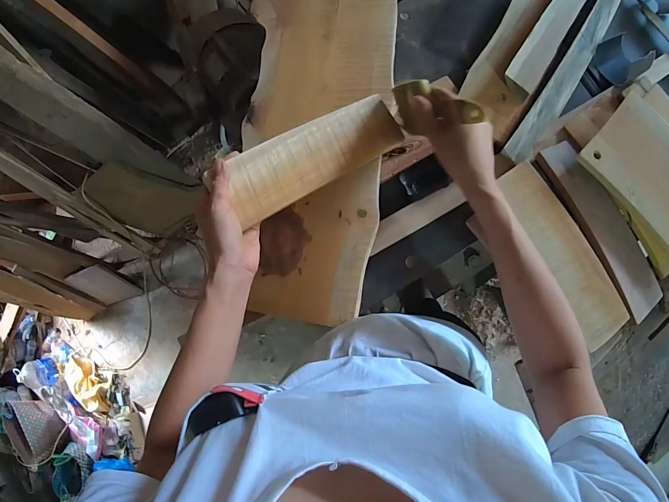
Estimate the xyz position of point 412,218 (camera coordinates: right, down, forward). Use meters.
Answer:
(0.109, -0.046, 0.500)

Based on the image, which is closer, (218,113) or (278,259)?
(278,259)

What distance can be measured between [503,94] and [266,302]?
0.473 metres

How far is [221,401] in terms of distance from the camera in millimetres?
219

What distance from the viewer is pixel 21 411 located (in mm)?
1372

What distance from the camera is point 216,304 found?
13.79 inches

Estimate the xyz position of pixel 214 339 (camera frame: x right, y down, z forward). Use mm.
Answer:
(-120, 90, 347)

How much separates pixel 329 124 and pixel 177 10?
0.950m

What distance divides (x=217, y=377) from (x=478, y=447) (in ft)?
0.886

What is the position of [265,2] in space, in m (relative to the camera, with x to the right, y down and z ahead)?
(-0.119, -0.488, 0.583)

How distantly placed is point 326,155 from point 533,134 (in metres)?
0.308

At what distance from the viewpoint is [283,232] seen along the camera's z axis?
1.709 feet

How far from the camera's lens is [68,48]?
90.2 cm

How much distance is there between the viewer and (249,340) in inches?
54.94

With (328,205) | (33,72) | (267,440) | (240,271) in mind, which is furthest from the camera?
(33,72)

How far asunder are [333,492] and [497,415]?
0.102 metres

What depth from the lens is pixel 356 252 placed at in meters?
0.488

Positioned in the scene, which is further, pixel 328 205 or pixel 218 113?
pixel 218 113

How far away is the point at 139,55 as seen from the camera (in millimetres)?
1223

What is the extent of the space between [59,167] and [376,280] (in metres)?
1.537

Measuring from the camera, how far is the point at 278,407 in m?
0.211

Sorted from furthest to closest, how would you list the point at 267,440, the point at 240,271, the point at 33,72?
the point at 33,72 → the point at 240,271 → the point at 267,440

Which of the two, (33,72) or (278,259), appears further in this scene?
(33,72)
